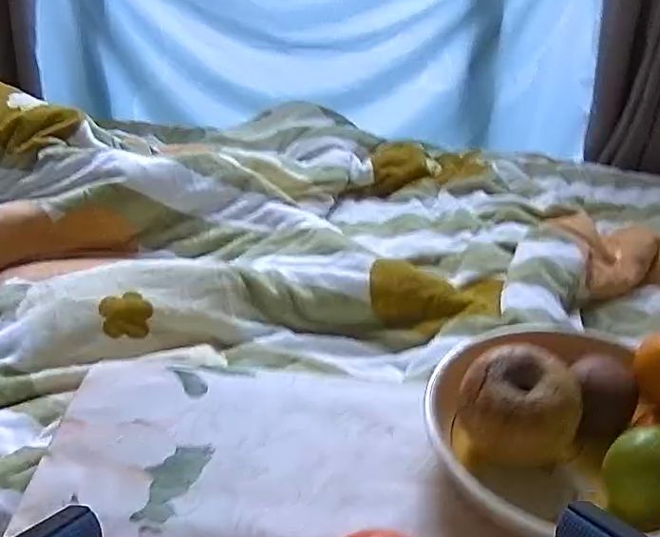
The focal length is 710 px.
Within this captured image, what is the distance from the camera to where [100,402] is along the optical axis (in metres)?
0.441

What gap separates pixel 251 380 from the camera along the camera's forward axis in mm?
469

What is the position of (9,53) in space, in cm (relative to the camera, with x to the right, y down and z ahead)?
(-69.6, -48.7, 139.9)

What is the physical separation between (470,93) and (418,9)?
230 mm

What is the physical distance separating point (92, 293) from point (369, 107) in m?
0.954

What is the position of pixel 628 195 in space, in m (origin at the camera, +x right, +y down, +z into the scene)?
(0.556, -0.147, 1.244)

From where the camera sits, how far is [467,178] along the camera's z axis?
1.188 meters

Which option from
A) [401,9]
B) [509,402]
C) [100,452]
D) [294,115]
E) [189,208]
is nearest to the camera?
[509,402]

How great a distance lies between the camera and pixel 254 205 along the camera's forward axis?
1.029 metres

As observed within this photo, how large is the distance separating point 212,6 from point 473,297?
3.324 ft

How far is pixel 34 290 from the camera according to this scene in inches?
32.37

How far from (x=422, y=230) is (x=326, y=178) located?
0.639 ft

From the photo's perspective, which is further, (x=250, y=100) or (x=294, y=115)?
(x=250, y=100)

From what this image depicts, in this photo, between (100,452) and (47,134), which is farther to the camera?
(47,134)

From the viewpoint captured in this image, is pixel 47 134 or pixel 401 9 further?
pixel 401 9

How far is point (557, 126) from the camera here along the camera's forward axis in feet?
5.301

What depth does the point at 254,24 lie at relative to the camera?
1528 millimetres

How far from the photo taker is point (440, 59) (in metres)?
1.548

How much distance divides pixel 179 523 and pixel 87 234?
2.141 ft

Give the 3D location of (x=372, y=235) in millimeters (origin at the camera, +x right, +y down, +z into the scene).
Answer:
(65, -51, 1077)

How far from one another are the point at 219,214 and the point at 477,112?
2.697 feet

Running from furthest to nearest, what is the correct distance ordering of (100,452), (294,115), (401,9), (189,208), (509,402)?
(401,9), (294,115), (189,208), (100,452), (509,402)

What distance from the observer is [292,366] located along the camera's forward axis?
77.3 centimetres
